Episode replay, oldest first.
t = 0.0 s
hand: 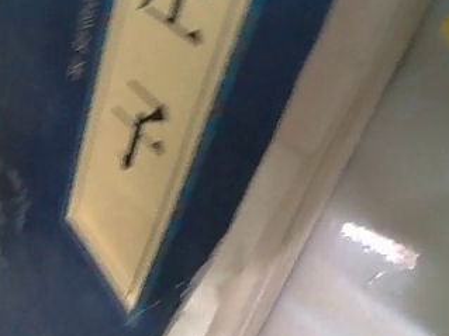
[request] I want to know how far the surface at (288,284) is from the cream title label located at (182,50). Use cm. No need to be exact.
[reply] 6
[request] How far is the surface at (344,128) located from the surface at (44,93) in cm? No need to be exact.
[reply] 6
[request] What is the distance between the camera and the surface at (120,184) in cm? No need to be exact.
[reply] 10
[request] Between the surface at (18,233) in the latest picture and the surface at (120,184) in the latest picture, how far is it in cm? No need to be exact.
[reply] 5
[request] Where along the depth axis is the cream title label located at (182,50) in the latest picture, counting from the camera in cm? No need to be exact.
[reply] 9
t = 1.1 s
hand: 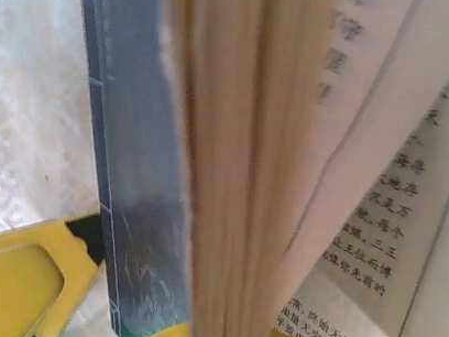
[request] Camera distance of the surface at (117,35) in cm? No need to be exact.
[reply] 13
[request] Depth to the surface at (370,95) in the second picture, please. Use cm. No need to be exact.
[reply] 9
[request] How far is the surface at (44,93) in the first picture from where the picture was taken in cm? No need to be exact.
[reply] 12
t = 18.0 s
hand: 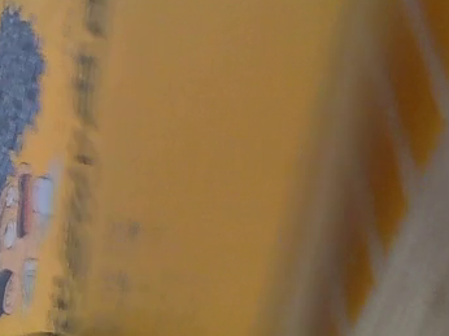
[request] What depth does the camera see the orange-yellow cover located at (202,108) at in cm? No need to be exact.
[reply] 7
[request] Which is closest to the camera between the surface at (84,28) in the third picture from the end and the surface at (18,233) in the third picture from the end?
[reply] surface at (84,28) in the third picture from the end
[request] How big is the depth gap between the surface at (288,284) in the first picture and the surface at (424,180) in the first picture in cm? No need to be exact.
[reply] 2
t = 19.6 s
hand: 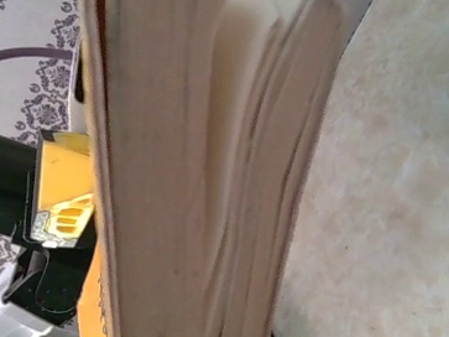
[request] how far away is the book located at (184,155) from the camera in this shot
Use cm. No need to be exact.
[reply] 5
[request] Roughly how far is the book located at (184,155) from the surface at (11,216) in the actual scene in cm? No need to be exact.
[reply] 33
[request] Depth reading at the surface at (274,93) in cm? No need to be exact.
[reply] 6
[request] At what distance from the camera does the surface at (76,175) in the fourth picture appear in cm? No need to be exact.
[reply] 23
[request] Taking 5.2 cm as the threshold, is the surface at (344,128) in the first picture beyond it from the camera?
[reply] Yes.
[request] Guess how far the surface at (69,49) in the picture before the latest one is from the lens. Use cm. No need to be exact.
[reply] 12
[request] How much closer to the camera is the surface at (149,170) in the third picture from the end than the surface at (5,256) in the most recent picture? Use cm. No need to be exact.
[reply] 52
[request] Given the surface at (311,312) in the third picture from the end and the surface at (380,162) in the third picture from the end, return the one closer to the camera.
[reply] surface at (380,162) in the third picture from the end
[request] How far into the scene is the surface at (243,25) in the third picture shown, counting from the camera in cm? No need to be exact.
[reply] 7
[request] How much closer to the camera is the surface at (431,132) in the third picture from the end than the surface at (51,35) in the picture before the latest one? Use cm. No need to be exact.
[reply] 5
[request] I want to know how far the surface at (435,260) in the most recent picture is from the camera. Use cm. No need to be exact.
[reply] 42
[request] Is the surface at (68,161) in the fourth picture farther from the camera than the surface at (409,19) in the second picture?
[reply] Yes.
